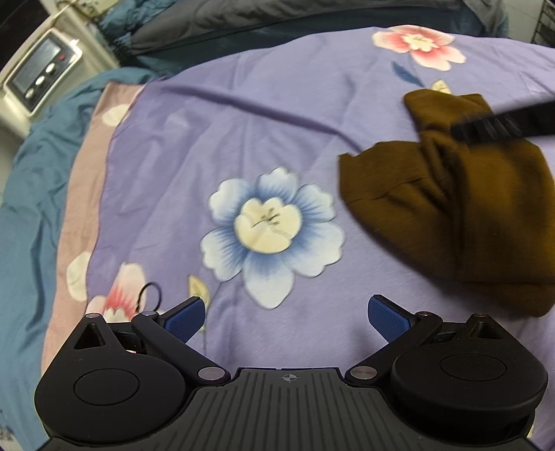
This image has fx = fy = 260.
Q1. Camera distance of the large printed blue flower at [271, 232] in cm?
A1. 25.4 centimetres.

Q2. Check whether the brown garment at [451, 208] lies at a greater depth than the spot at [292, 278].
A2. No.

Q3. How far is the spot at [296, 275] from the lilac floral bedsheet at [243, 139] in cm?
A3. 17.9 centimetres.

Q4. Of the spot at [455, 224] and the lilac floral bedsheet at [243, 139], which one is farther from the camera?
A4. The lilac floral bedsheet at [243, 139].

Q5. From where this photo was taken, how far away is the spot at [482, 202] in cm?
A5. 16.9 centimetres.

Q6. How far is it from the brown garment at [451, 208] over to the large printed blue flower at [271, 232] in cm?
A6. 16.8 centimetres.

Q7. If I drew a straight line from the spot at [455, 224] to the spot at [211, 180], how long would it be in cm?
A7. 25.5 centimetres.

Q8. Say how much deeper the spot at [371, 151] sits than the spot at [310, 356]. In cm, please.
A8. 4.1 centimetres.

